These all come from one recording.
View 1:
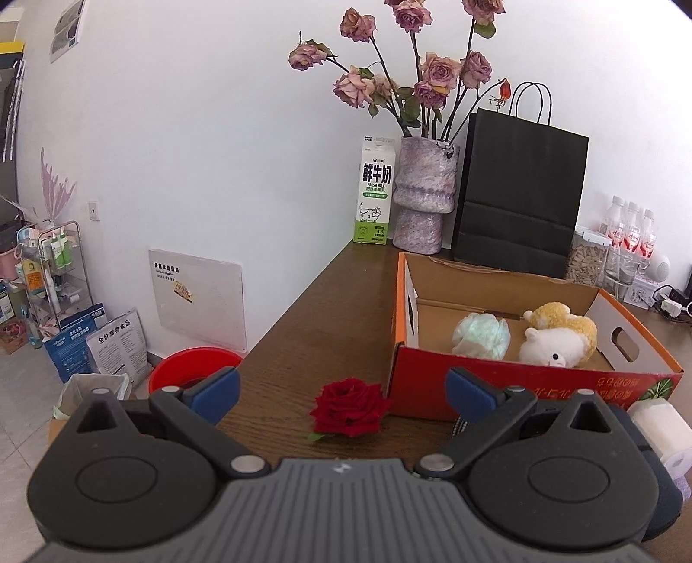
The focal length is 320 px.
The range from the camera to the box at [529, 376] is 8 inches.
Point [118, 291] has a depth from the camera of 46 inches.
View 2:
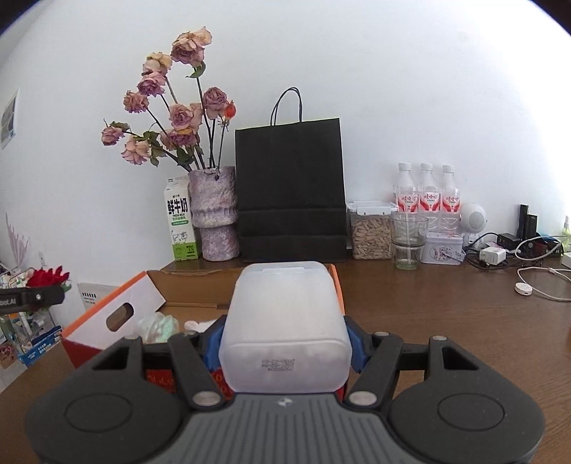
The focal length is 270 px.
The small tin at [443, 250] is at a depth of 21 inches.
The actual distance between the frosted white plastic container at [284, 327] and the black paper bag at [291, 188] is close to 20 inches.
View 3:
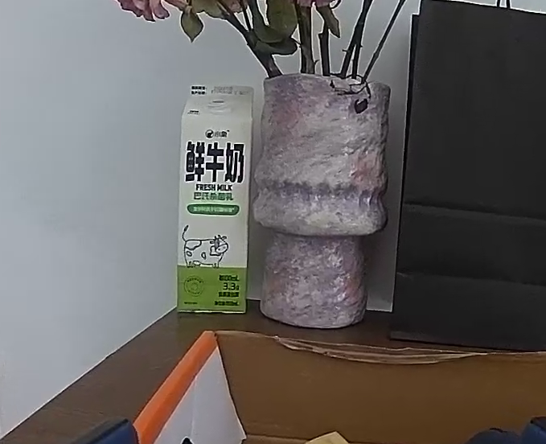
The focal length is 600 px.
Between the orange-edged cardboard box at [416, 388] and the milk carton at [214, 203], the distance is 13 inches.
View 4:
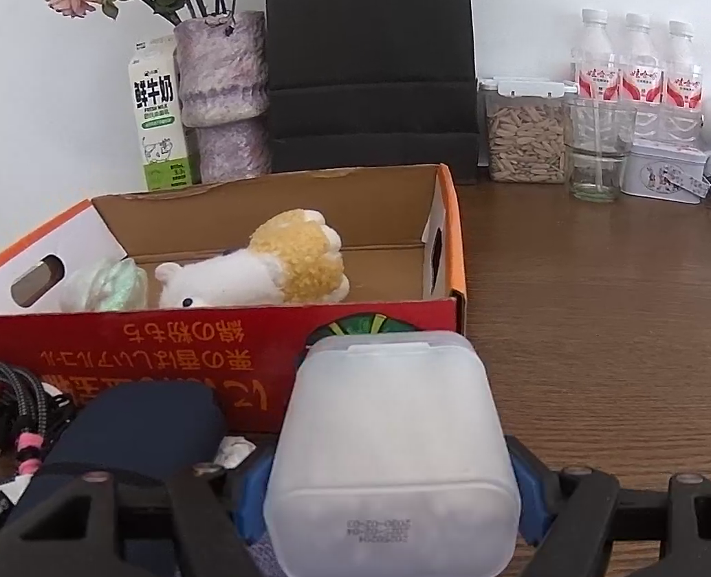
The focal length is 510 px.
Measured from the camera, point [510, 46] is 24 inches away.
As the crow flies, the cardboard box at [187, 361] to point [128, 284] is 5 inches.
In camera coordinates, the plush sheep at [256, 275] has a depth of 12 inches.
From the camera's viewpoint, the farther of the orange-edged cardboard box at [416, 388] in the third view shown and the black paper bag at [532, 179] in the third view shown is the black paper bag.
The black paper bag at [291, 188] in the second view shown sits 23 inches from the camera.
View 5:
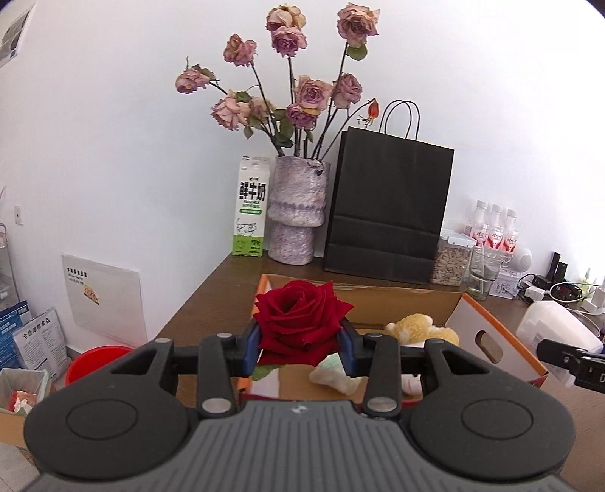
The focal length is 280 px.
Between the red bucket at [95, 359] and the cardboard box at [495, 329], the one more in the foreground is the cardboard box.
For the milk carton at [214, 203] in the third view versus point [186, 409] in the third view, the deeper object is the milk carton at [214, 203] in the third view.
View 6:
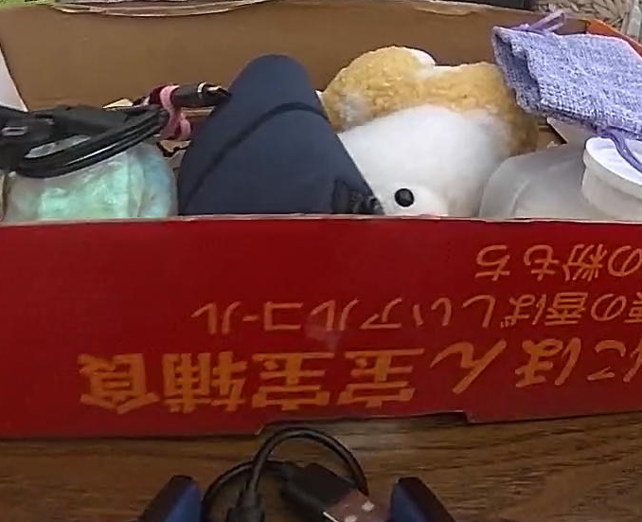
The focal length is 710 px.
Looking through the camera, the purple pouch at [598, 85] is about 10 inches away.
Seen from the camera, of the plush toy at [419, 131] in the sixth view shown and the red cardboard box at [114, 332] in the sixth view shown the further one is the plush toy.
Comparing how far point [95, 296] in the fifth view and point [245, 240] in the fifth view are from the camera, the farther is point [95, 296] in the fifth view.
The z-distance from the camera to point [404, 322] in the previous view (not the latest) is 14 inches.
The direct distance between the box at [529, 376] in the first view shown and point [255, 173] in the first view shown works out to 32 inches.
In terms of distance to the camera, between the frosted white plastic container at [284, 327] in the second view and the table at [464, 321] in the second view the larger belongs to the table.
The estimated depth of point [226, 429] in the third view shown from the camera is 12 inches.
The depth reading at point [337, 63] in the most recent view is 14 inches.
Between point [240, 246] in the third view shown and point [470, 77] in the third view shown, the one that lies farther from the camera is point [240, 246] in the third view shown.
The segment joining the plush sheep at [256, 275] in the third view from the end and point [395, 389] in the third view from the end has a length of 7 inches.
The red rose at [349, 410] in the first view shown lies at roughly 9 inches from the camera.
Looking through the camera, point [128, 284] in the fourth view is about 12 inches away.
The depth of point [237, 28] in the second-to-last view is 23 inches.
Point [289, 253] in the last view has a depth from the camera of 6 inches.
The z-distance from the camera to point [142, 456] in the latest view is 7 inches.
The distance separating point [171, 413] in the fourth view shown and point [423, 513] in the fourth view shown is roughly 5 inches.
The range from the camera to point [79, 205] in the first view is 42 inches.
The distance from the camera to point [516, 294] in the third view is 21 inches.
